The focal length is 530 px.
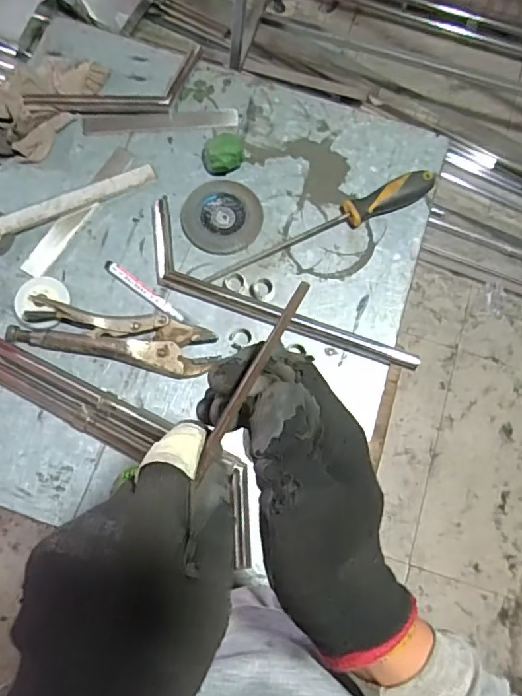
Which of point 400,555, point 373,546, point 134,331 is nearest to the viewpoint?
point 373,546

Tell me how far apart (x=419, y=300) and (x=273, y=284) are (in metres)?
1.081

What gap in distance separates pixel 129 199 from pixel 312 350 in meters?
0.289

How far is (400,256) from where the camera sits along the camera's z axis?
2.093 ft

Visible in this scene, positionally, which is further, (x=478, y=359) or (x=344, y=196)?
(x=478, y=359)

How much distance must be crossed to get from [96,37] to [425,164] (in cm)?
46.8

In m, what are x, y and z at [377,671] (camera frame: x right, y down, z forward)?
(0.062, 0.173, 0.283)

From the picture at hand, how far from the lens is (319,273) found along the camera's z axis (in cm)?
62.6

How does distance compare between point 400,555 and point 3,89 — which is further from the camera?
point 400,555

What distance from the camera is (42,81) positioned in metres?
0.668

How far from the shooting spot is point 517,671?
1.311 meters

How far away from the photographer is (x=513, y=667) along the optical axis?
4.313 ft

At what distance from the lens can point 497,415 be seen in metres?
1.510

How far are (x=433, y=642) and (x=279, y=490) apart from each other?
127 mm

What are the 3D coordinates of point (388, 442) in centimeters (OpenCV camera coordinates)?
(35.2, 25.9, 145.6)

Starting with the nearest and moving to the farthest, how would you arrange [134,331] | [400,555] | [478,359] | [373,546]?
[373,546], [134,331], [400,555], [478,359]

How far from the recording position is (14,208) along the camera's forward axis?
2.058 feet

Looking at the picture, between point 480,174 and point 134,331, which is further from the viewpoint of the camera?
point 480,174

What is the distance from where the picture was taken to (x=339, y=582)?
25.1 cm

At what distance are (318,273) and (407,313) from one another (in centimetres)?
101.8

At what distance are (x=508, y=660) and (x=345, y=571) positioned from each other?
138.5cm

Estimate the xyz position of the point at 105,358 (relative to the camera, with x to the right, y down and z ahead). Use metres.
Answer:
(-0.173, 0.011, 0.588)

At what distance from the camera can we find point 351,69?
1.864 metres
